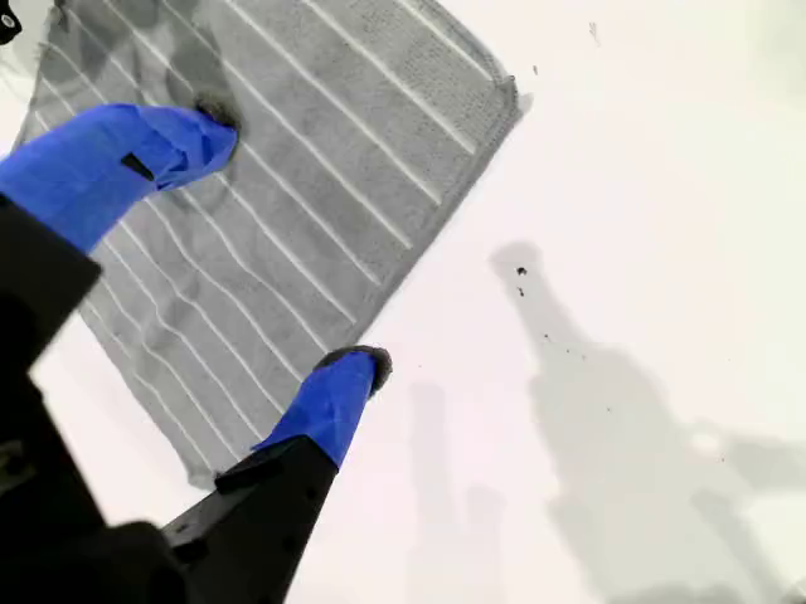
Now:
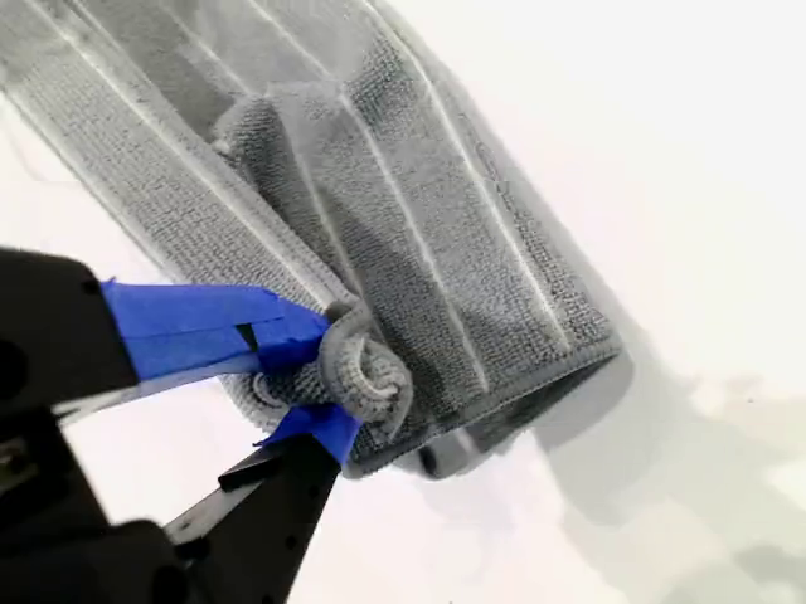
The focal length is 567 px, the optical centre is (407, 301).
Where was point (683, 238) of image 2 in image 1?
[430, 305]
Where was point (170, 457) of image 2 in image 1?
[105, 415]
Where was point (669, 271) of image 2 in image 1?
[422, 325]
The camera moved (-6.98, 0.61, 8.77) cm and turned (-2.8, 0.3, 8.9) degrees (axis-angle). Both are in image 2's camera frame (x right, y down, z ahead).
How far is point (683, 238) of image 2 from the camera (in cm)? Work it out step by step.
Same point in image 1: (430, 305)
Lens distortion: small
Corrected for the turn = (430, 305) rotated by (2.8, -0.3, -8.9) degrees = (425, 274)
Shift in x = 425 - 683 = -258 px
Pixels from centre = 425 - 407 = 18 px
Depth = (focal length × move right - pixels from centre × move ahead) / shift = (567 × (-6.98) - 18 × 8.77) / (-258) = (-3957.66 - 157.86) / (-258) = -4115.52 / (-258) = 16.0 cm
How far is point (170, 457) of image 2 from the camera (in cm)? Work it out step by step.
Same point in image 1: (105, 415)
Lens distortion: small
Corrected for the turn = (105, 415) rotated by (2.8, -0.3, -8.9) degrees = (123, 432)
Shift in x = 123 - 170 = -47 px
Pixels from centre = 123 - 407 = -284 px
Depth = (focal length × move right - pixels from centre × move ahead) / shift = (567 × (-6.98) - (-284) × 8.77) / (-47) = (-3957.66 - (-2490.68)) / (-47) = -1466.98 / (-47) = 31.2 cm
